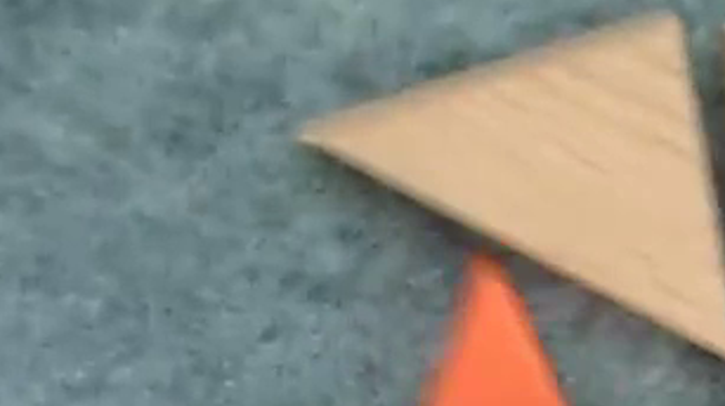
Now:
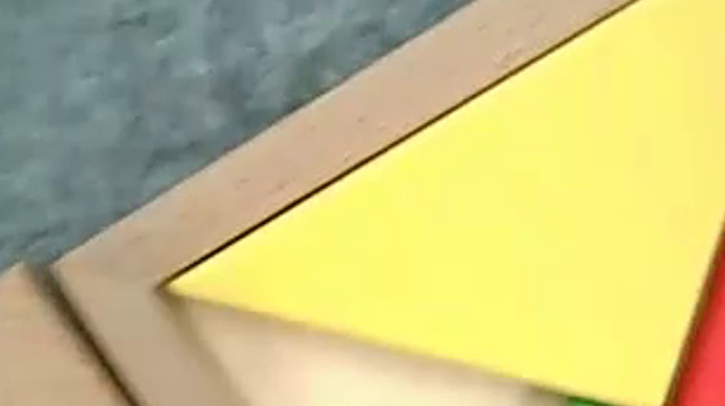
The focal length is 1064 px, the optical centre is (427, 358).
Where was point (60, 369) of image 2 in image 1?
[671, 186]
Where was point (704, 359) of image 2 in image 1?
out of view
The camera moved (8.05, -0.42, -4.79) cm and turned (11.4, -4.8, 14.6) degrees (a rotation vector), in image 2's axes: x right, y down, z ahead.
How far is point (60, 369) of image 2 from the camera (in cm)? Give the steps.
Same point in image 1: (671, 186)
Lens distortion: small
Without the rotation = (671, 186) rotated by (-11.4, 4.8, -14.6) degrees = (736, 328)
Disparity in x = 736 - 60 = 676 px
Pixels from centre = 736 - 427 = 309 px
Depth = (focal length · move right - pixels from centre · move ahead) / disparity = (1064 · 8.05 - 309 · (-4.79)) / 676 = (8565.2 - (-1480.11)) / 676 = 10045.31 / 676 = 14.9 cm
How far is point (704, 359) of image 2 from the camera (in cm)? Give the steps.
Same point in image 1: out of view, so can't triangulate
Depth by eye ≈ 14.4 cm
